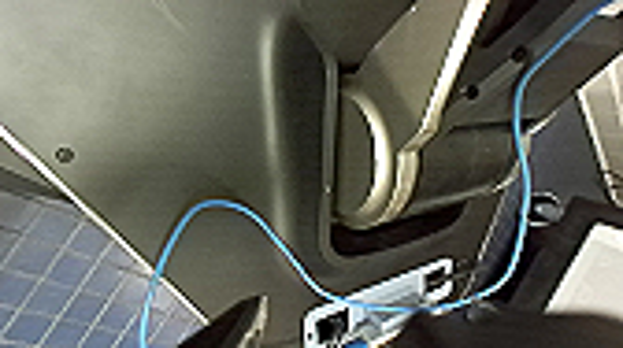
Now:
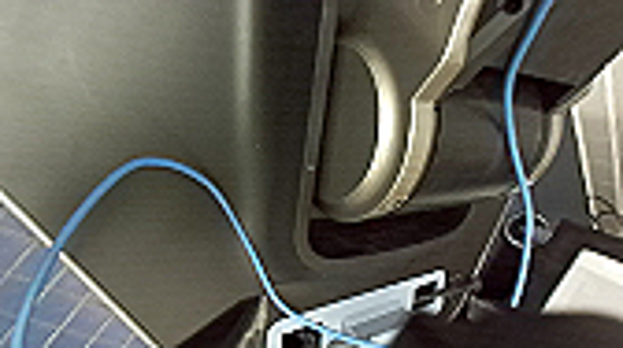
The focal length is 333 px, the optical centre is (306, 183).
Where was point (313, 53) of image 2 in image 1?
[322, 105]
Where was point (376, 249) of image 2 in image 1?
[386, 246]
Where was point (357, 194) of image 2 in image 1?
[365, 208]
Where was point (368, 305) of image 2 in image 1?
[387, 291]
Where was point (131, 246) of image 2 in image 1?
[200, 261]
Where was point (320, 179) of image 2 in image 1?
[337, 194]
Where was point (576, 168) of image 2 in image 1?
[587, 142]
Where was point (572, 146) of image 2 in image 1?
[580, 121]
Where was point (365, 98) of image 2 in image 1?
[363, 142]
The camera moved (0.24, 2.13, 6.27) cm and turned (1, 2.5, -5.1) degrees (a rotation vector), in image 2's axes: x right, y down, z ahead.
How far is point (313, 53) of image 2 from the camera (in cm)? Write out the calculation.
Same point in image 1: (322, 105)
Lens distortion: small
Without the rotation = (322, 105) rotated by (-1, -2.5, 5.1) degrees = (314, 112)
Shift in y = 112 - 53 = 59 px
Pixels from centre = 112 - 183 = -71 px
Depth = (focal length × move down - pixels from centre × move ahead) / shift = (333 × 2.13 - (-71) × 6.27) / 59 = (709.29 - (-445.17)) / 59 = 1154.46 / 59 = 19.6 cm
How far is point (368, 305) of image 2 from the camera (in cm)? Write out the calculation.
Same point in image 1: (387, 291)
Lens distortion: small
Without the rotation = (387, 291) rotated by (-1, -2.5, 5.1) degrees = (362, 303)
Shift in x = 362 - 368 = -6 px, too small to triangulate
Depth by eye ≈ 31.5 cm
